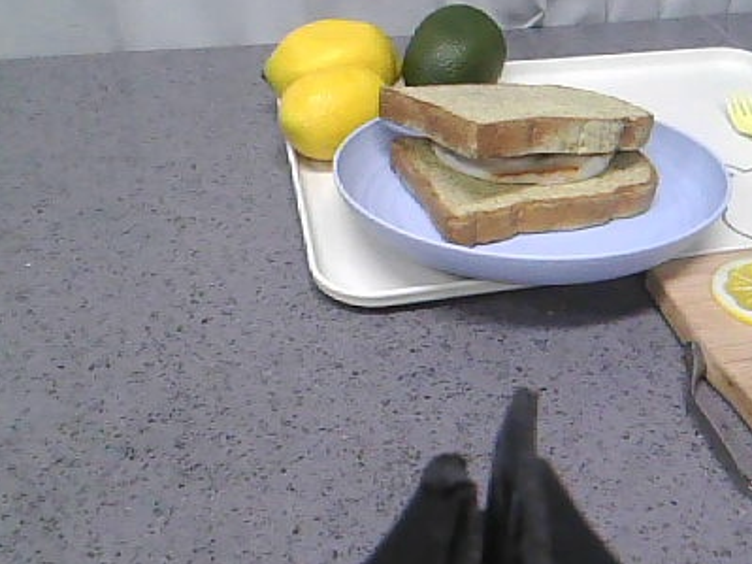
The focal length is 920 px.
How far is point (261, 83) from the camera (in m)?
0.688
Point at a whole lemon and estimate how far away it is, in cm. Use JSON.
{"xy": [328, 104], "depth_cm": 56.1}
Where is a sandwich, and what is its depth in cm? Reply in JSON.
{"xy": [504, 161], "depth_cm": 51.7}
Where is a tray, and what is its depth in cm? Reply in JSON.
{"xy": [683, 85], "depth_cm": 70.9}
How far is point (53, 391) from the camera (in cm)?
42.6
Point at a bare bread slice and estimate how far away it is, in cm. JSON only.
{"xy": [474, 212], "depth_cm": 48.6}
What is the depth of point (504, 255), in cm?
43.4
